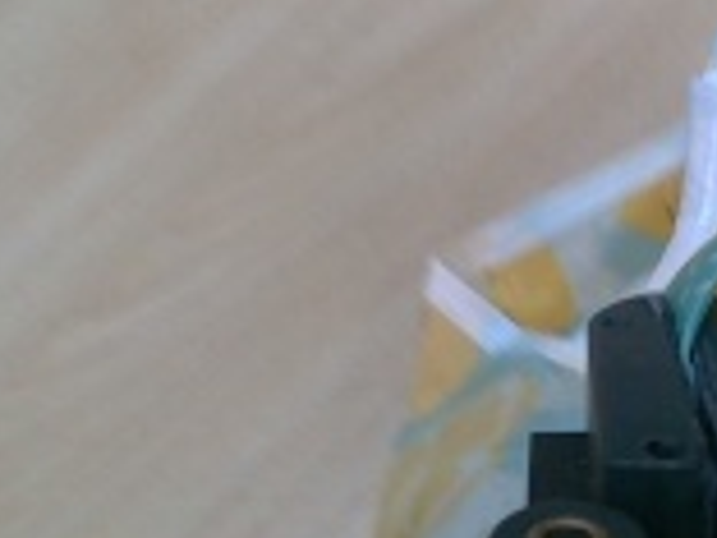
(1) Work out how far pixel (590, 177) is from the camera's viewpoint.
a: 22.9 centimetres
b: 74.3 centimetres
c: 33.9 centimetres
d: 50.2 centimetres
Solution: a
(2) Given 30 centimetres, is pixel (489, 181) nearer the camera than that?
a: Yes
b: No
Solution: a
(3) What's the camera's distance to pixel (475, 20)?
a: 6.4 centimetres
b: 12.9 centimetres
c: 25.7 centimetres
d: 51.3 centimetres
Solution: c
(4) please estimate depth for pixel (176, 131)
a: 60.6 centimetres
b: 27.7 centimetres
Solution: b
